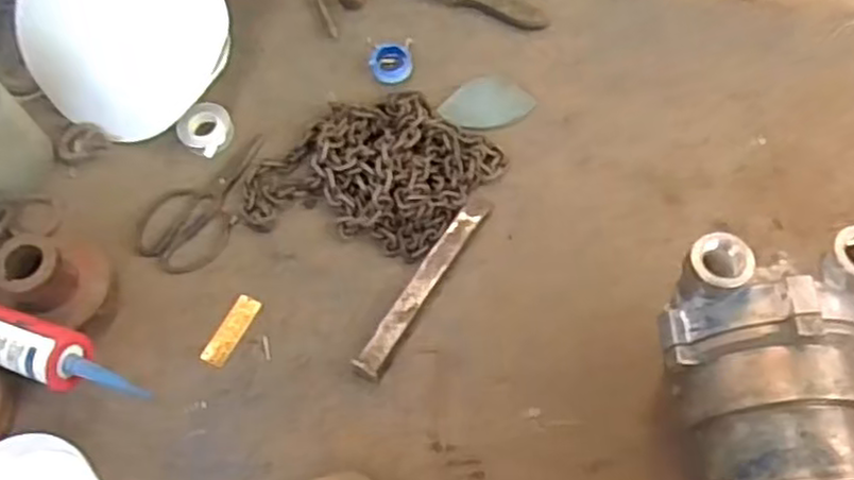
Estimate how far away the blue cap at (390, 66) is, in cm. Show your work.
Opposite edges: (369, 64), (413, 64)
Actual size ≈ 5.2 cm
Apparent size = 413 - 369 = 44 px
Focal length ≈ 770 px
Depth = focal length · actual size / apparent size = 770 · 5.2 / 44 = 91.0 cm
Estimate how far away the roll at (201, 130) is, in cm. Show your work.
Opposite edges: (185, 146), (224, 107)
Actual size ≈ 6.3 cm
Apparent size = √((224 - 185)² + (146 - 107)²) = 55 px
Depth = focal length · actual size / apparent size = 770 · 6.3 / 55 = 88.2 cm
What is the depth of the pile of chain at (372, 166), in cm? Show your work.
Opposite edges: (250, 176), (499, 176)
Actual size ≈ 27.1 cm
Apparent size = 499 - 250 = 249 px
Depth = focal length · actual size / apparent size = 770 · 27.1 / 249 = 83.8 cm
